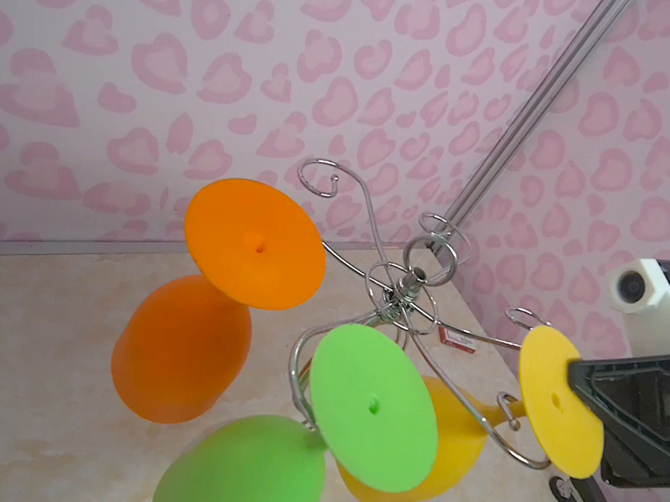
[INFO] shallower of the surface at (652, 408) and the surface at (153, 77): surface at (652, 408)
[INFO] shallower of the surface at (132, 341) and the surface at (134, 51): surface at (132, 341)
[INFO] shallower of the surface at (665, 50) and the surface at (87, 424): surface at (87, 424)
